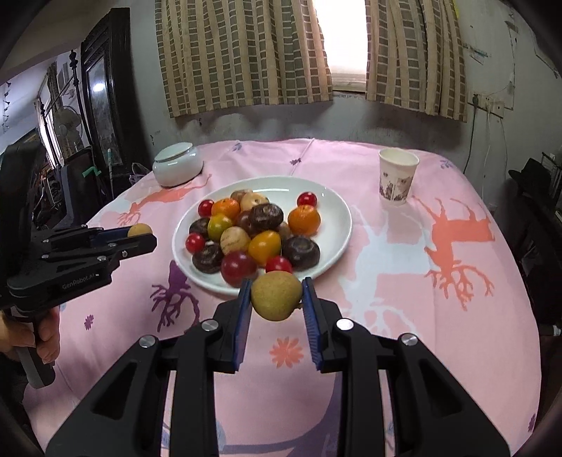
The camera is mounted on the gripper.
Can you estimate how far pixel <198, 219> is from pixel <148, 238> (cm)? Roughly 15.5 cm
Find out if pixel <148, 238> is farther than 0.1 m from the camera Yes
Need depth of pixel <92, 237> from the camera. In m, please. Roughly 0.147 m
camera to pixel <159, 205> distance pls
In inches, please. Roughly 16.9 in
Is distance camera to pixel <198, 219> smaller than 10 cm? No
